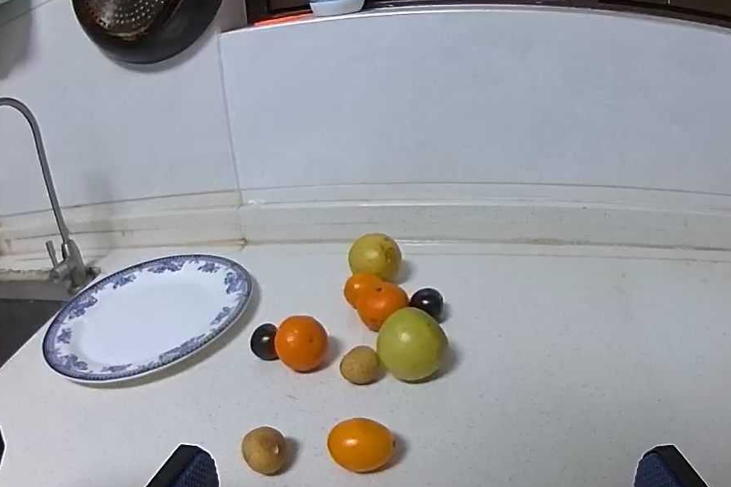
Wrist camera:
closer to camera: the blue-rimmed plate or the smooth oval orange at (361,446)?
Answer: The nearer one is the smooth oval orange.
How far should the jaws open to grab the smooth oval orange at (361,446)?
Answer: My estimate is 1.5 in.
